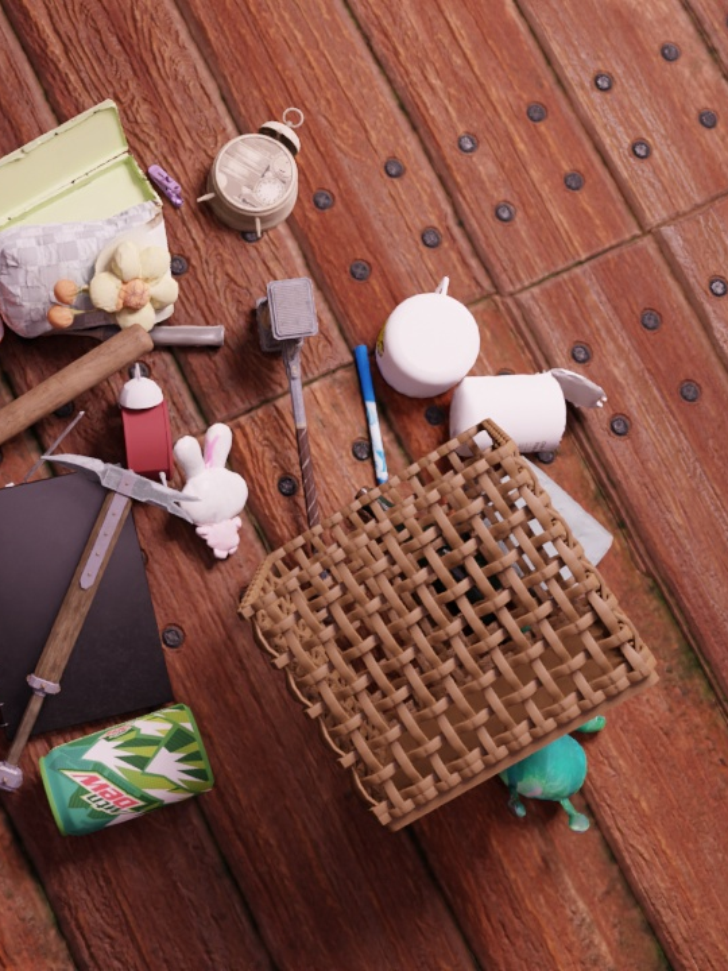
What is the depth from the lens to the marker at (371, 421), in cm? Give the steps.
Opposite edges: (360, 345), (384, 483)
True size parallel to the image plane ≈ 13.9 cm
Apparent size = √((384 - 360)² + (483 - 345)²) = 140 px
Focal length ≈ 1240 px
Depth = focal length · true size / apparent size = 1240 · 13.9 / 140 = 123.1 cm
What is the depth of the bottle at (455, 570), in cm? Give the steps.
Opposite edges: (356, 495), (525, 632)
True size parallel to the image plane ≈ 21.0 cm
Apparent size = √((525 - 356)² + (632 - 495)²) = 218 px
Depth = focal length · true size / apparent size = 1240 · 21.0 / 218 = 119.4 cm
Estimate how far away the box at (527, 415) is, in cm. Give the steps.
Opposite edges: (448, 415), (606, 400)
True size parallel to the image plane ≈ 15.5 cm
Apparent size = √((606 - 448)² + (415 - 400)²) = 159 px
Depth = focal length · true size / apparent size = 1240 · 15.5 / 159 = 120.9 cm
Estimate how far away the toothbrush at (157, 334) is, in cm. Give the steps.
Opposite edges: (54, 333), (224, 333)
True size parallel to the image plane ≈ 16.9 cm
Apparent size = 224 - 54 = 170 px
Depth = focal length · true size / apparent size = 1240 · 16.9 / 170 = 123.3 cm
